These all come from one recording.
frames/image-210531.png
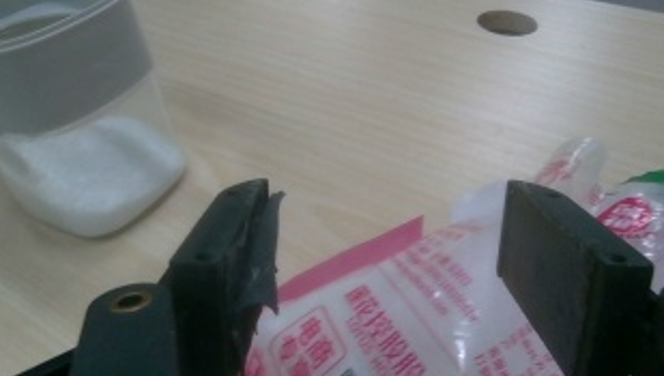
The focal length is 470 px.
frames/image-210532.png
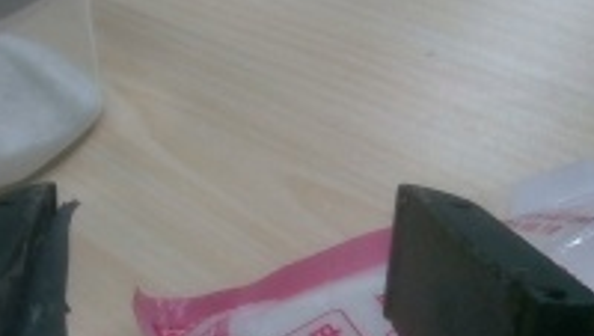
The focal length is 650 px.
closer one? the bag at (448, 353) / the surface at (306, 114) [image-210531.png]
The bag at (448, 353).
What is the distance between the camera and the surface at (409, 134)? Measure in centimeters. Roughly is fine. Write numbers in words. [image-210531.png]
Twenty-eight centimetres.
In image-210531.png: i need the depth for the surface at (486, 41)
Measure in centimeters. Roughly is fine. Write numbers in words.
Thirty-seven centimetres.
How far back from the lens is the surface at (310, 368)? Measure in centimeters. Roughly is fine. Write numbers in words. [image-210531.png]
Fourteen centimetres.
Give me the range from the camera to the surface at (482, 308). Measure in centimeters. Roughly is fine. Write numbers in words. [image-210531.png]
Fourteen centimetres.
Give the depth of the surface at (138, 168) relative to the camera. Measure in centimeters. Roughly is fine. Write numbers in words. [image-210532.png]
Twenty-three centimetres.
